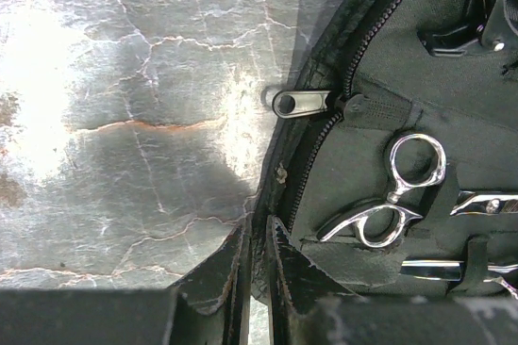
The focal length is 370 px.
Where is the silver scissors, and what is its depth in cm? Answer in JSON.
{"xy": [487, 203], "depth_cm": 18.3}
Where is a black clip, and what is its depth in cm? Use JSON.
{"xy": [487, 30], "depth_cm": 13.5}
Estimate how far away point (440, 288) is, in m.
0.204
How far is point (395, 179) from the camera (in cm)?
15.7
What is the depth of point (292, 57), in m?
0.136
